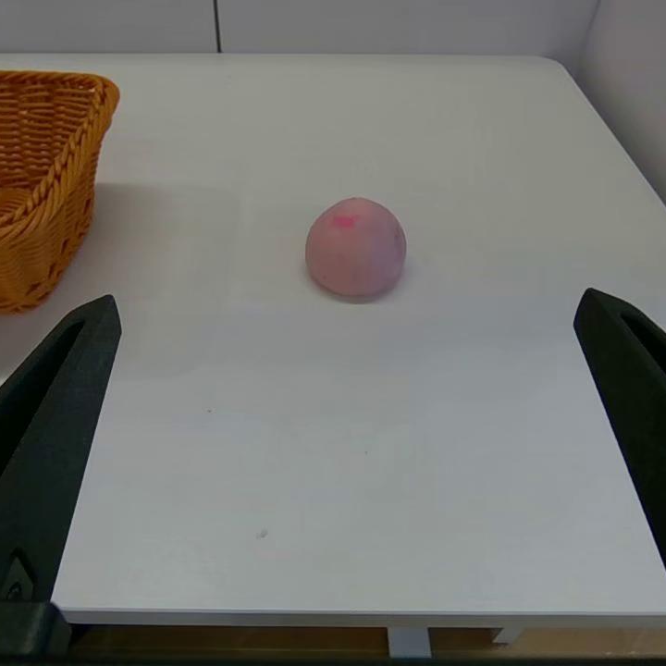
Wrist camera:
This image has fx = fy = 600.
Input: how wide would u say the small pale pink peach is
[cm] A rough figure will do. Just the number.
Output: 6
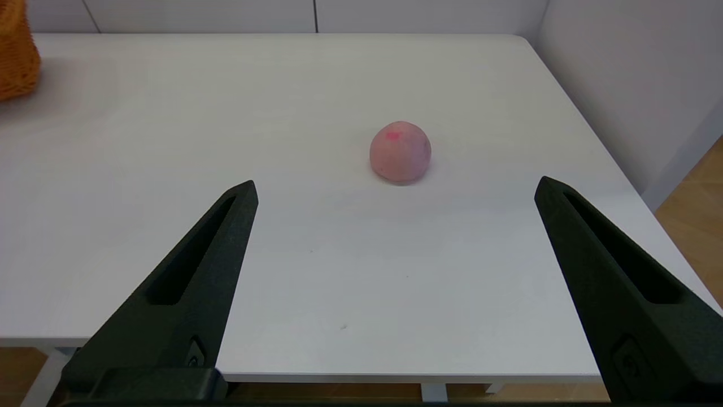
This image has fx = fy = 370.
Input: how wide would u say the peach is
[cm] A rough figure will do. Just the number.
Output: 6
